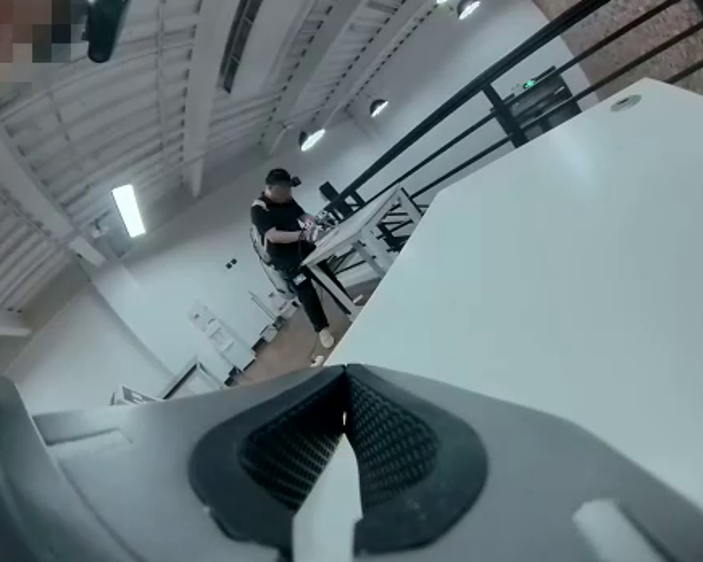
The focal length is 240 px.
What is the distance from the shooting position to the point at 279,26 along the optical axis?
1435 mm

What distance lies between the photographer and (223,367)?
10.817 feet

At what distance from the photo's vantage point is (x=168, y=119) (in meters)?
1.88

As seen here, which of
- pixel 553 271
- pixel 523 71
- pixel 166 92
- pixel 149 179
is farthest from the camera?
pixel 523 71

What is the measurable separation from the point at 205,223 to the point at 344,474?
13.480 feet

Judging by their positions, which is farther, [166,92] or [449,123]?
[449,123]

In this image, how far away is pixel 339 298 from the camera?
6.433 ft

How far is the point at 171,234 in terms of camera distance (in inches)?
123.53

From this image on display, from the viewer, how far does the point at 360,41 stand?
2893 millimetres

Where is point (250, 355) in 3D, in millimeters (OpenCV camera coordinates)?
(-1475, 1119, 3445)

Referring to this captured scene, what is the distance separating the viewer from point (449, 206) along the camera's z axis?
0.51 m

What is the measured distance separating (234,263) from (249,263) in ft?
0.77

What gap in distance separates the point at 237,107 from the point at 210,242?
2053mm

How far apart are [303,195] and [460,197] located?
4.33m

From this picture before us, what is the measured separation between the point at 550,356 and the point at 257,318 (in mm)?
3990

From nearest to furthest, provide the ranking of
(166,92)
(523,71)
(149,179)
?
1. (166,92)
2. (149,179)
3. (523,71)

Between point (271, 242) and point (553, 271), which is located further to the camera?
point (271, 242)

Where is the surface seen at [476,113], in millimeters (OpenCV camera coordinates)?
(2437, -3156, 3710)

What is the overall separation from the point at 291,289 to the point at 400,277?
5.600ft

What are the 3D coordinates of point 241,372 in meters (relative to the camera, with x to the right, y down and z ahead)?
(-1.570, 1.349, 3.294)

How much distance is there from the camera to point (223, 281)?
353.0 centimetres

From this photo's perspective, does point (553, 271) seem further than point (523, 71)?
No

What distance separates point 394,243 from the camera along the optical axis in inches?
85.56
